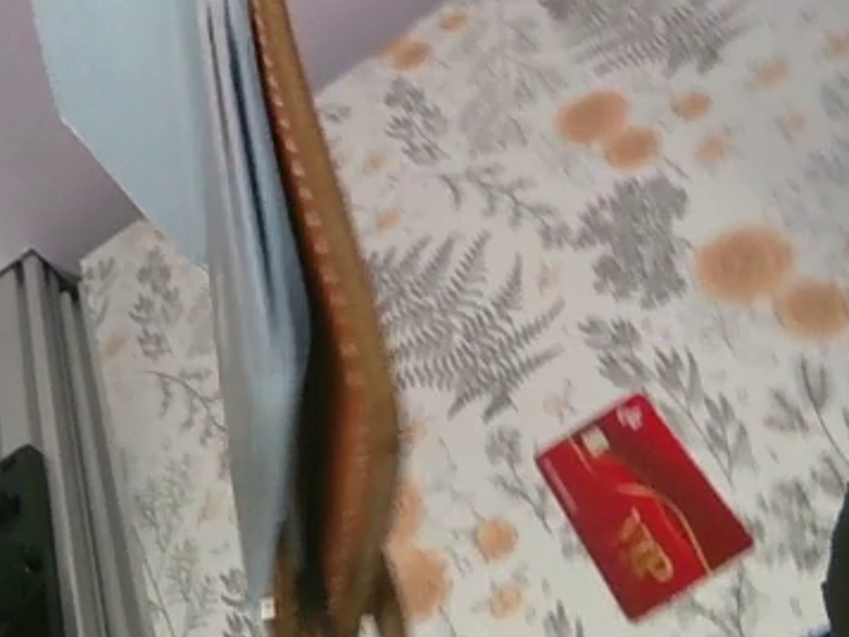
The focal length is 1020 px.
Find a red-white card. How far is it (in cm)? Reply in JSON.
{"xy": [659, 531], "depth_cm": 38.5}
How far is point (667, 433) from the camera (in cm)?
41.3
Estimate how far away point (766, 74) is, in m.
0.53
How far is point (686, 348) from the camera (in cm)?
43.8
